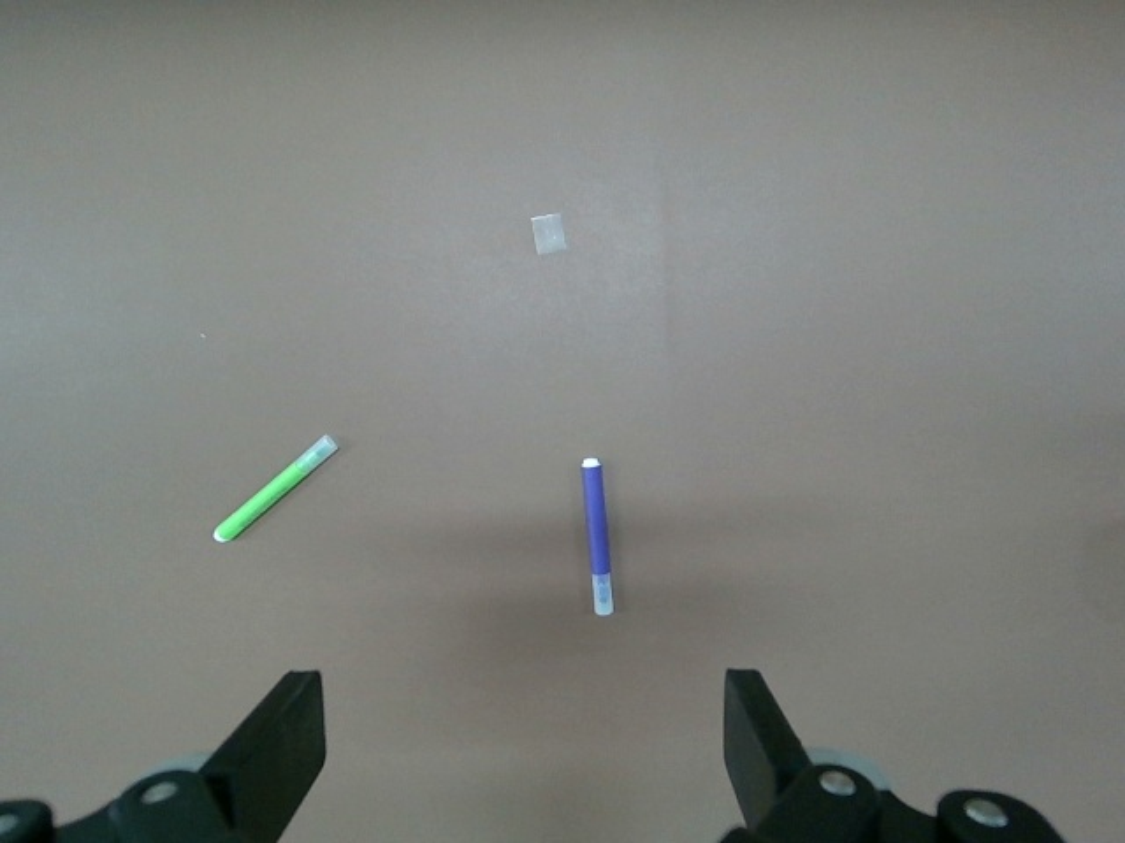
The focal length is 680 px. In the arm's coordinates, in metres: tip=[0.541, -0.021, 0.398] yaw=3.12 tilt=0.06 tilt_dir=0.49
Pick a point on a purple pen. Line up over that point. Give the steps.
Purple pen: pixel (591, 466)
Spot straight below the gripper: (583, 446)
Error right in the image ≈ 0.006 m
Error up in the image ≈ -0.015 m
Image right, in the arm's axes = (cos(yaw), sin(yaw)) = (cos(3.12), sin(3.12)) = (-1.000, 0.022)
Image up, in the arm's axes = (-sin(yaw), cos(yaw)) = (-0.022, -1.000)
Move = error right × image right + error up × image up = 0.006 × (-1.000, 0.022) + (-0.015) × (-0.022, -1.000) = (-0.006, 0.015) m
Goal = tip + move = (0.541, -0.021) + (-0.006, 0.015) = (0.535, -0.006) m
Length of the move = √((-0.006)² + 0.015²) = 0.016 m
Already lined up (within 0.02 m)? 0.016 < 0.02, so yes
